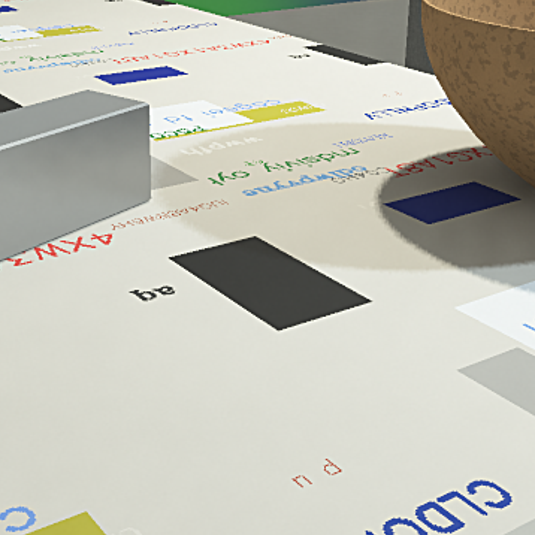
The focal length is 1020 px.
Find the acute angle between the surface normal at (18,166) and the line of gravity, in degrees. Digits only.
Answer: 90
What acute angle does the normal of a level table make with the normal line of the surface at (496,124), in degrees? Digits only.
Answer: 56
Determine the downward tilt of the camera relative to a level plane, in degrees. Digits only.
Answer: 24
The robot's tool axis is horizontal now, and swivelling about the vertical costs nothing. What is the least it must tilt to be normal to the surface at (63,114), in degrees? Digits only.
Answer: 90
